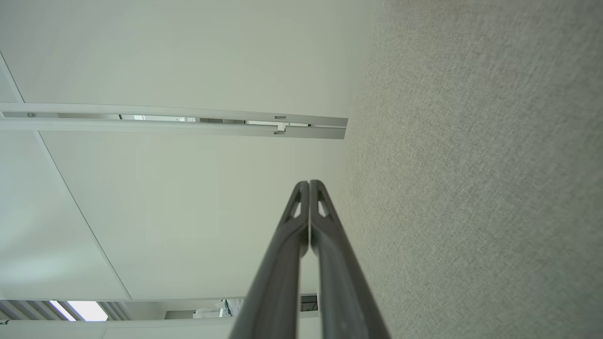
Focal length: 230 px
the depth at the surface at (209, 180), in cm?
87.5 centimeters
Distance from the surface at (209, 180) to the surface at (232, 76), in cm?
39.6 centimeters
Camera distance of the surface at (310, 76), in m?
0.703 meters
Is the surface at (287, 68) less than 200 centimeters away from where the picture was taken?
yes
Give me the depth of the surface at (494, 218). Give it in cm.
14.0 centimeters
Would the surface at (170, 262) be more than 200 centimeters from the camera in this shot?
no
